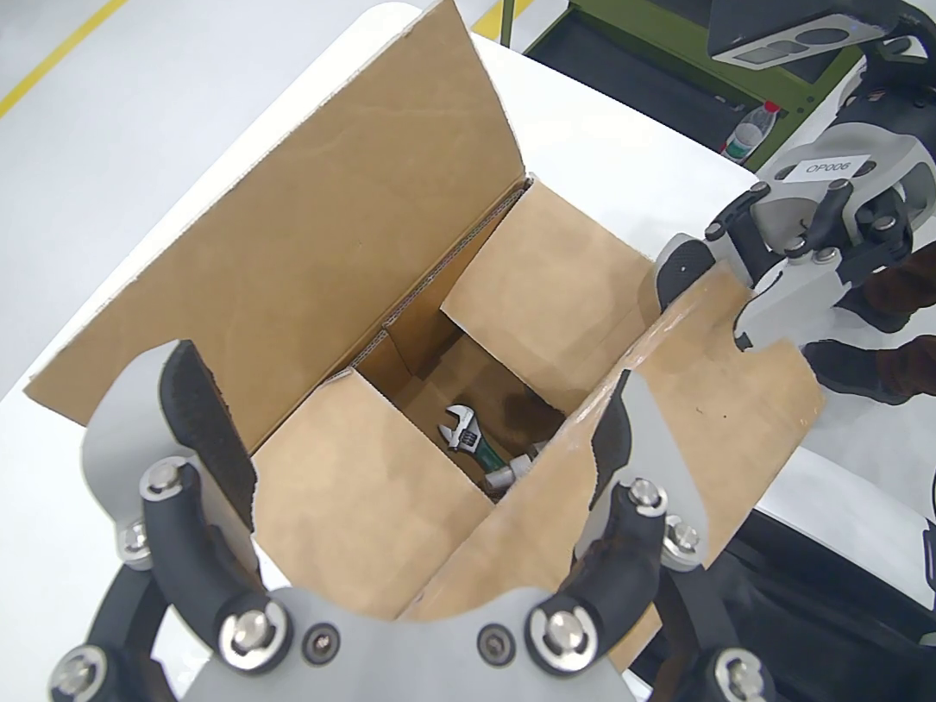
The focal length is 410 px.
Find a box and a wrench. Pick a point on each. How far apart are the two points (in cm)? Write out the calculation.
Box: at (387, 272), depth ≈ 25.1 cm
Wrench: at (468, 436), depth ≈ 38.5 cm
Difference across the image ≈ 14.3 cm
Depth difference = 38.5 - 25.1 = 13.4 cm
Total distance = √(difference across the image² + depth difference²) = √(14.3² + 13.4²) = 19.6 cm
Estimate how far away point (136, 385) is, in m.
0.094
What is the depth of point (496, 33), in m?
1.378
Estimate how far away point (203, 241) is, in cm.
16.9
